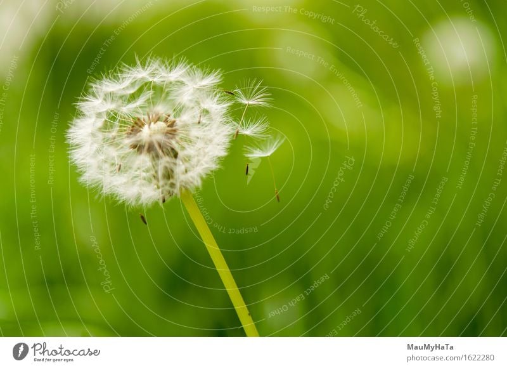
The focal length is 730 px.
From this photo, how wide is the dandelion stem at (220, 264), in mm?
approximately 3 mm

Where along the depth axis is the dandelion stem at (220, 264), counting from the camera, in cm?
approximately 21.2 cm

